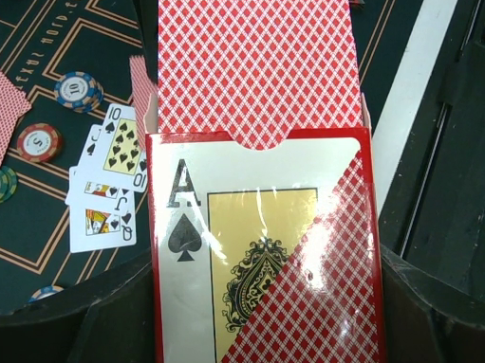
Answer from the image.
Can the hand, opened 3.8 inches, get around the red chip near [39, 141]?
Answer: Yes.
